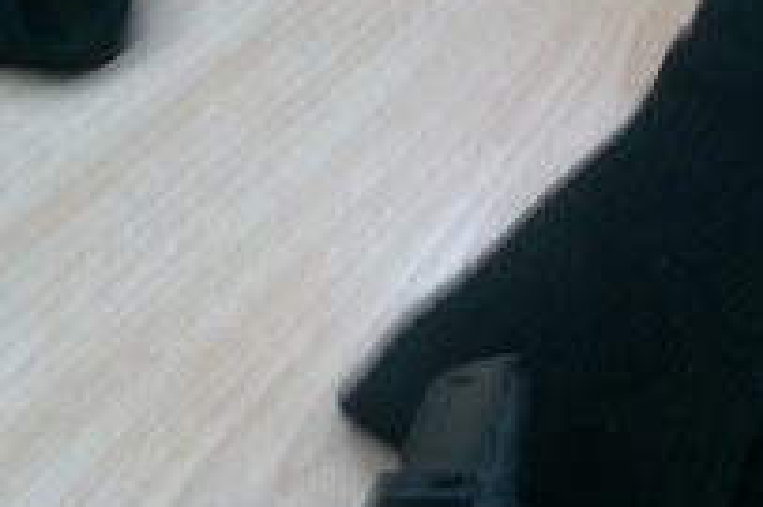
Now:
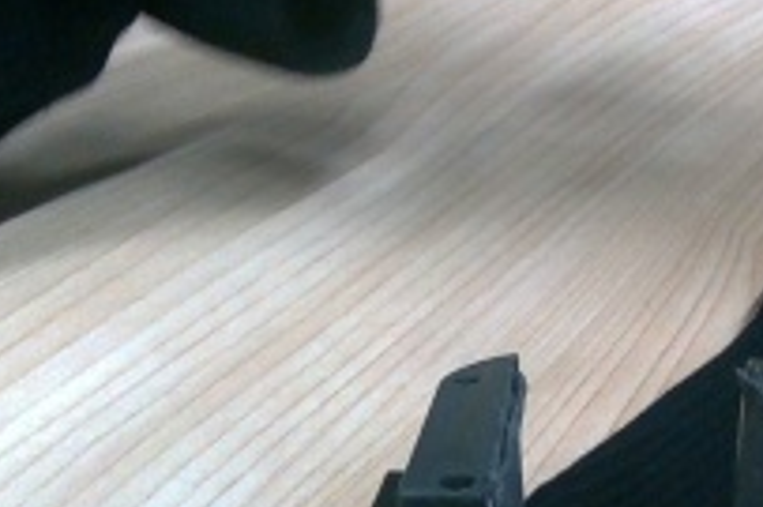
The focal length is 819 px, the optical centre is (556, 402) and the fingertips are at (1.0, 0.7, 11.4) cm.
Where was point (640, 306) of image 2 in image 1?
[487, 108]
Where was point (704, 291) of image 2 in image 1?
[568, 80]
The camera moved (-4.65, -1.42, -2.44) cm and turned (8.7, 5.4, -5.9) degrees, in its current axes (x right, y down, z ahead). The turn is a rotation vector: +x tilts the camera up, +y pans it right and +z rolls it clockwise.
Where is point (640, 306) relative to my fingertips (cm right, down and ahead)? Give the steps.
Match in image 1: (487, 108)
Lens distortion: small
With the camera's turn undone = (487, 108) rotated by (-8.7, -5.4, 5.9) degrees = (437, 231)
Parallax in x = 437 - 640 = -203 px
Pixels from centre = 437 - 556 = -119 px
Depth = (focal length * move right - pixels from centre * move ahead) / parallax = (819 * (-4.65) - (-119) * (-2.44)) / (-203) = (-3808.35 - 290.36) / (-203) = -4098.71 / (-203) = 20.2 cm
Right of the camera = (x - centre x) * depth / focal length = (640 - 556) * 20.2 / 819 = 2.1 cm
Down from the camera = (y - centre y) * depth / focal length = (306 - 402) * 20.2 / 819 = -2.4 cm
Offset = (right, down, depth) - fingertips = (2.1, -2.4, 20.2) - (1.0, 0.7, 11.4) = (1.1, -3.1, 8.8) cm
Is that point where the fingertips would close? no
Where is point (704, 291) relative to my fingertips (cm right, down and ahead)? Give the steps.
Match in image 1: (568, 80)
Lens distortion: small
With the camera's turn undone = (568, 80) rotated by (-8.7, -5.4, 5.9) degrees = (517, 215)
Parallax in x = 517 - 704 = -187 px
Pixels from centre = 517 - 556 = -39 px
Depth = (focal length * move right - pixels from centre * move ahead) / parallax = (819 * (-4.65) - (-39) * (-2.44)) / (-187) = (-3808.35 - 95.16) / (-187) = -3903.51 / (-187) = 20.9 cm
Right of the camera = (x - centre x) * depth / focal length = (704 - 556) * 20.9 / 819 = 3.8 cm
Down from the camera = (y - centre y) * depth / focal length = (291 - 402) * 20.9 / 819 = -2.8 cm
Offset = (right, down, depth) - fingertips = (3.8, -2.8, 20.9) - (1.0, 0.7, 11.4) = (2.8, -3.5, 9.5) cm
Is that point where the fingertips would close? no
